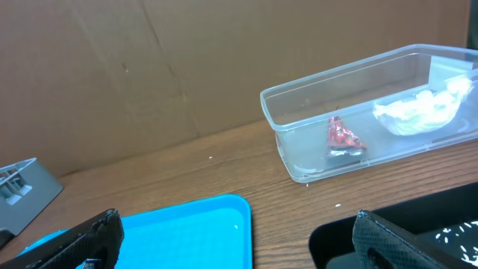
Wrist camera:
<question>How far is the black tray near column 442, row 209 beyond where the jaws currently end, along the gripper axis (meters)?</question>
<answer>About 0.118 meters.</answer>
<question>In this picture, the black tray is left of the gripper or right?</question>
<answer>Right.</answer>
